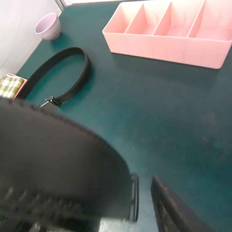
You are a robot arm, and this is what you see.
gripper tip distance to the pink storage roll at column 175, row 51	33.5 cm.
